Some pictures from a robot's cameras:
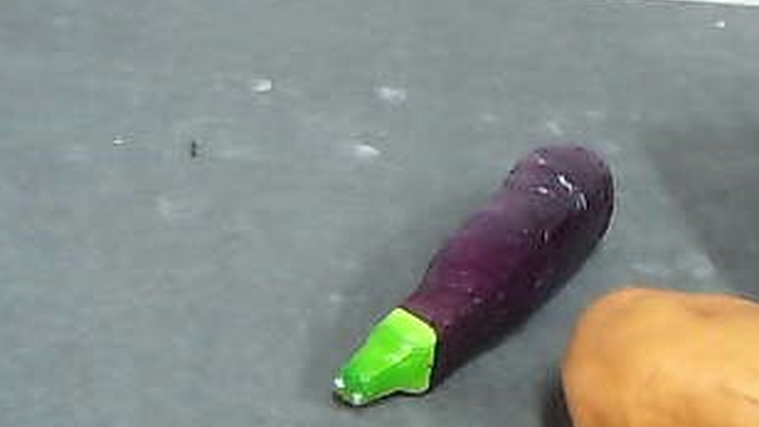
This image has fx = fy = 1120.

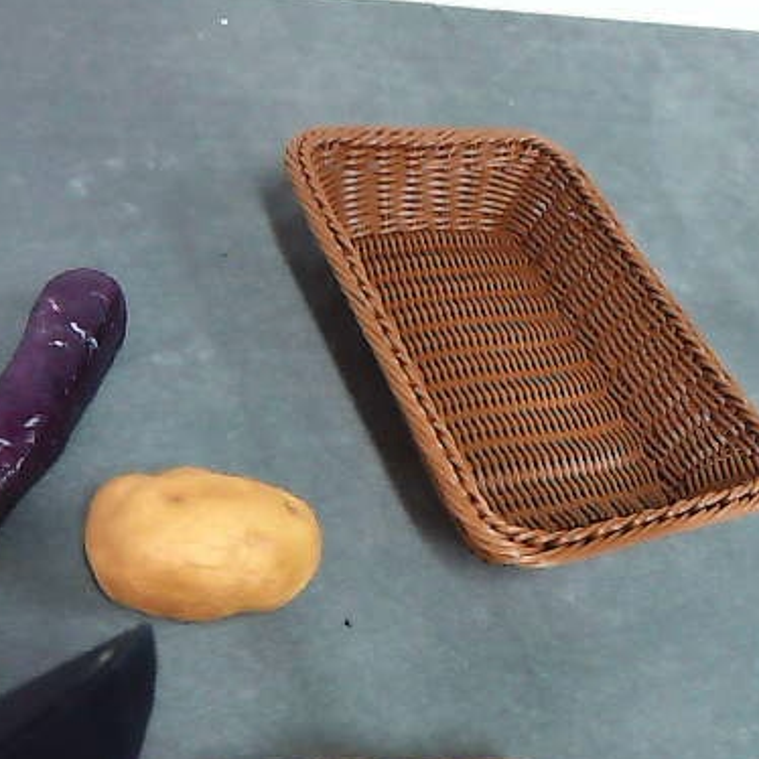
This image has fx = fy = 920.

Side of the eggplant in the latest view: left.
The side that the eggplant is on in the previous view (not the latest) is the right.
